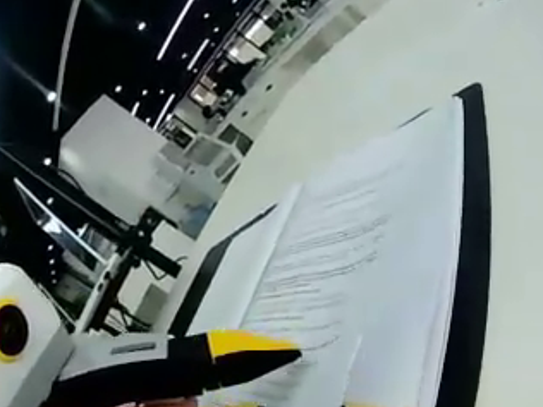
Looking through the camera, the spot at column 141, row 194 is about 4.274 metres away.
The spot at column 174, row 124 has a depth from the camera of 5.446 metres.
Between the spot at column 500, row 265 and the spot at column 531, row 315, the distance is 0.030 metres.
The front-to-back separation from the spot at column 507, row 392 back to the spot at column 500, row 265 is 0.037 metres.
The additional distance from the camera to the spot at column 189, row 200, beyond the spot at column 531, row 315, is 4.232 metres.
